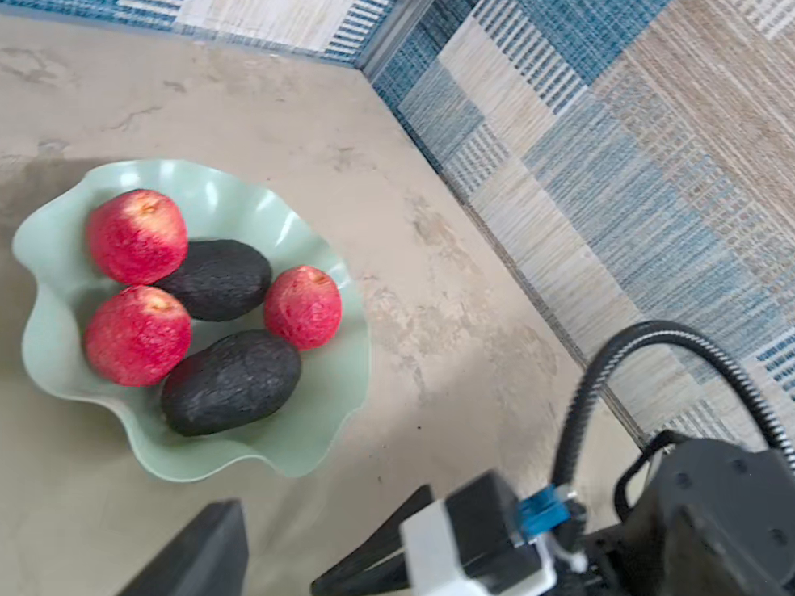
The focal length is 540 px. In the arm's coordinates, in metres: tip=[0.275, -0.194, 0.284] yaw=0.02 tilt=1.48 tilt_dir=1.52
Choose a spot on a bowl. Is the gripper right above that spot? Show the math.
Bowl: pixel (226, 206)
Spot straight below the gripper: below the picture
Gap right in the picture ≈ -0.056 m
Gap up in the picture ≈ 0.317 m
Picture right, in the arm's axes = (cos(yaw), sin(yaw)) = (cos(0.02), sin(0.02)) = (1.000, 0.020)
Picture up, in the arm's axes = (-sin(yaw), cos(yaw)) = (-0.020, 1.000)
Move = gap right × picture right + gap up × picture up = -0.056 × (1.000, 0.020) + 0.317 × (-0.020, 1.000) = (-0.062, 0.316) m
Goal = tip + move = (0.275, -0.194) + (-0.062, 0.316) = (0.213, 0.122) m
Distance to move = √((-0.062)² + 0.316²) = 0.322 m
Lined up (within 0.02 m)? 0.322 ≥ 0.02, so no
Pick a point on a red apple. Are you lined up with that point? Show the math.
Red apple: pixel (135, 229)
Spot straight below the gripper: below the picture
Gap right in the picture ≈ -0.092 m
Gap up in the picture ≈ 0.219 m
Picture right, in the arm's axes = (cos(yaw), sin(yaw)) = (cos(0.02), sin(0.02)) = (1.000, 0.020)
Picture up, in the arm's axes = (-sin(yaw), cos(yaw)) = (-0.020, 1.000)
Move = gap right × picture right + gap up × picture up = -0.092 × (1.000, 0.020) + 0.219 × (-0.020, 1.000) = (-0.096, 0.217) m
Goal = tip + move = (0.275, -0.194) + (-0.096, 0.217) = (0.179, 0.023) m
Distance to move = √((-0.096)² + 0.217²) = 0.237 m
Lined up (within 0.02 m)? 0.237 ≥ 0.02, so no
